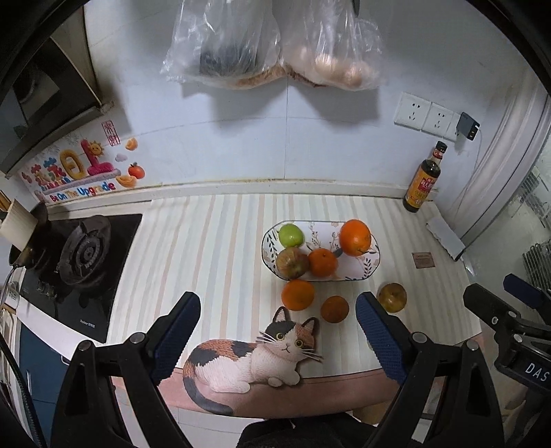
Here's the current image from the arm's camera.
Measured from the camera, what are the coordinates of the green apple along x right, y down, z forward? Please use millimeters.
(32, 7, 453)
